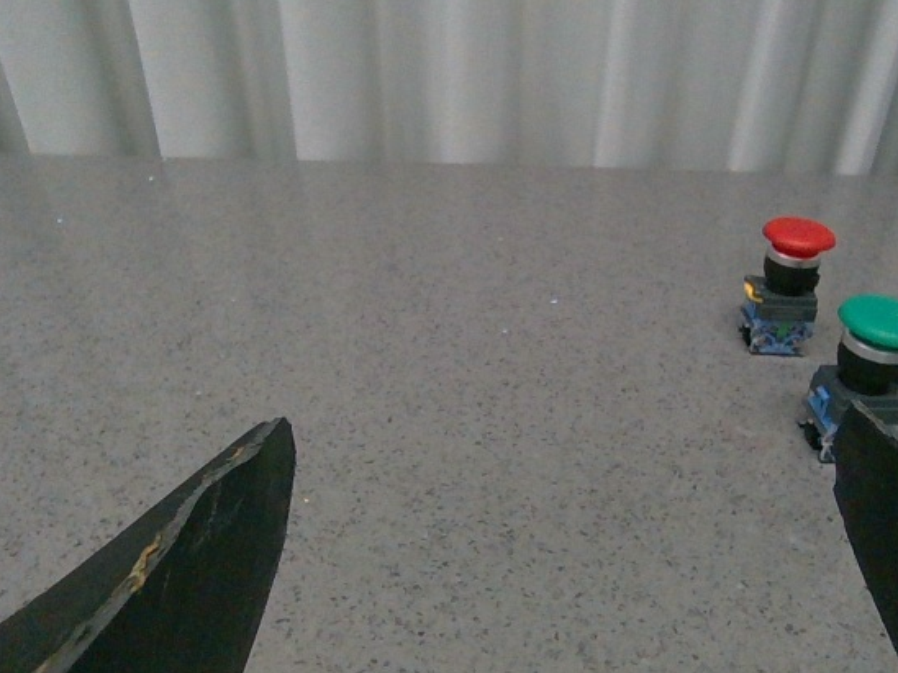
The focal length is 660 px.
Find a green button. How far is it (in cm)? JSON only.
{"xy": [888, 323], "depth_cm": 27.4}
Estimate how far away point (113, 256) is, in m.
0.490
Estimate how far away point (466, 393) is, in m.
0.349
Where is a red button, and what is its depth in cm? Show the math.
Location: (800, 238)
Opposite edges: (767, 237), (834, 237)
Span in pixels = 834 − 767 = 67 px
Physical span ≈ 3.5 cm
Depth = focal length × physical span / span in pixels = 660 × 3.5 / 67 = 34.5 cm
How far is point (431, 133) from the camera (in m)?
0.695
